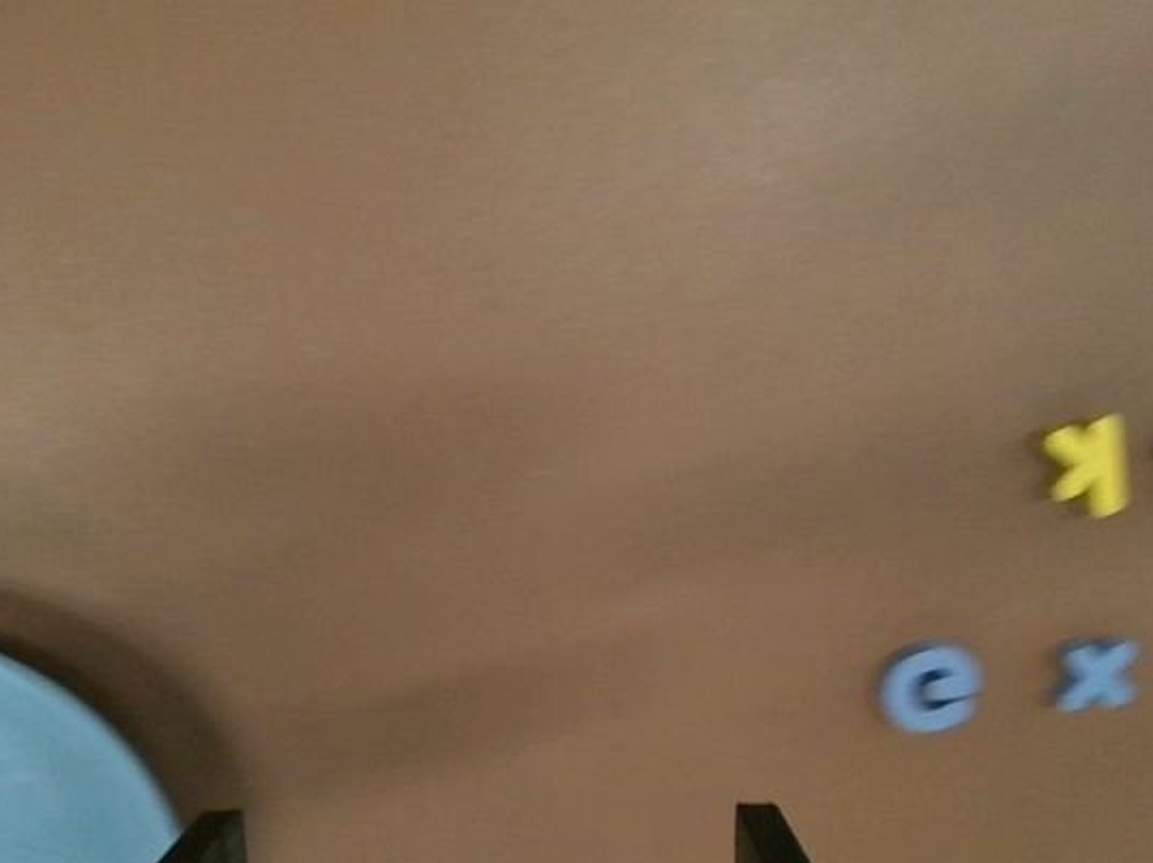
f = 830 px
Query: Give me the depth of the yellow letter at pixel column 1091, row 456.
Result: About 26.8 centimetres
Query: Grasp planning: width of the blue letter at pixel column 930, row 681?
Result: About 3.4 centimetres
